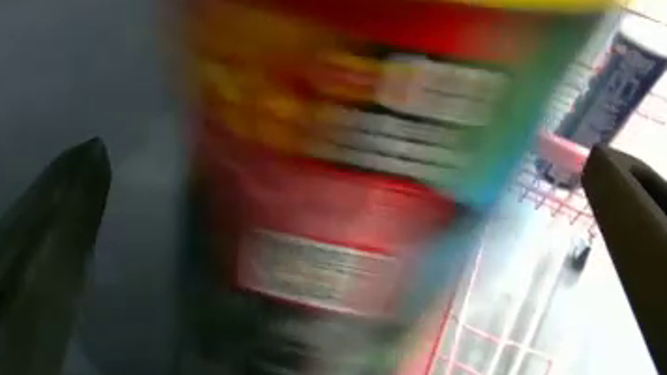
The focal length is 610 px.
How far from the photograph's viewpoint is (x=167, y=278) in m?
0.232

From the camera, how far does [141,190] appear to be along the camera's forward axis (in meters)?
0.255

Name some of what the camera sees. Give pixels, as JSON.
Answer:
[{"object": "can", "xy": [343, 274]}]

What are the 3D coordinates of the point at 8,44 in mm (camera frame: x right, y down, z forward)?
(-163, -71, 299)

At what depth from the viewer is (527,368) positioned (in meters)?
1.258

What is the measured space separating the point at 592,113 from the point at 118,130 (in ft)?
1.845

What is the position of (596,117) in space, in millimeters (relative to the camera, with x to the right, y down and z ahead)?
(286, -75, 684)

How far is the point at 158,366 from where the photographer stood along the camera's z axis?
21.1cm

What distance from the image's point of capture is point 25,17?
1.030ft

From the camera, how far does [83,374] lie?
20.5cm

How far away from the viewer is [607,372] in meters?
1.310

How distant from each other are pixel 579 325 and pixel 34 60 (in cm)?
131.3

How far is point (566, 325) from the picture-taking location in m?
1.347
